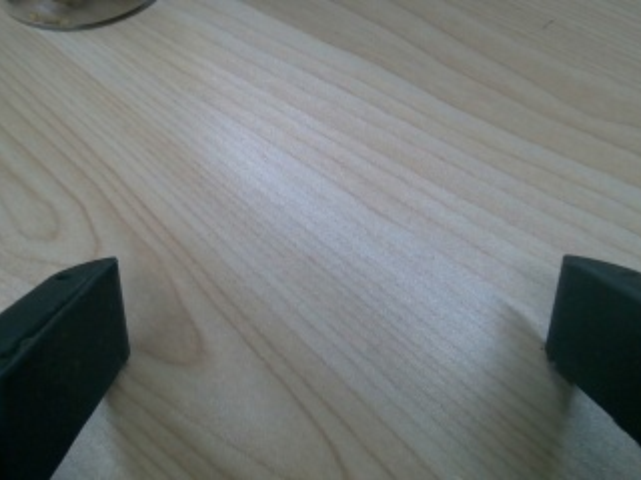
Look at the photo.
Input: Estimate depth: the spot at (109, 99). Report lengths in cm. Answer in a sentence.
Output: The range from the camera to the spot at (109, 99) is 12.6cm.
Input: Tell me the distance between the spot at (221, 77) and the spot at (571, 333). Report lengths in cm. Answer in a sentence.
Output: Between the spot at (221, 77) and the spot at (571, 333), the distance is 11.3cm.
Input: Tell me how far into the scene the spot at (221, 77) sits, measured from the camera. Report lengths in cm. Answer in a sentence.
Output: The spot at (221, 77) is at a depth of 13.2cm.
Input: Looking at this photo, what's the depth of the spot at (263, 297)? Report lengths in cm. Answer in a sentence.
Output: The spot at (263, 297) has a depth from the camera of 10.1cm.
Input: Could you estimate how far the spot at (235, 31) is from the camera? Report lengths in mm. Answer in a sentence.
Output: The distance from the camera to the spot at (235, 31) is 142mm.
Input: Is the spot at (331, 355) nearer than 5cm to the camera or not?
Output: Nope.
